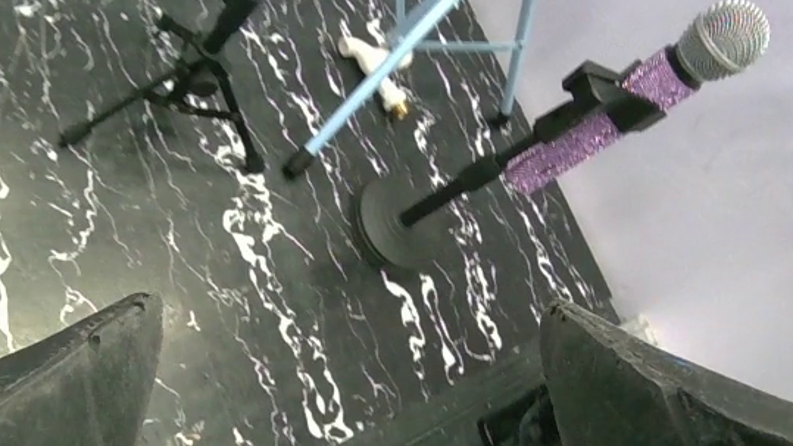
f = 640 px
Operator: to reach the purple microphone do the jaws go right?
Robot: Yes
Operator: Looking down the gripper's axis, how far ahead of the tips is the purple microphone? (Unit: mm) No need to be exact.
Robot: ~284 millimeters
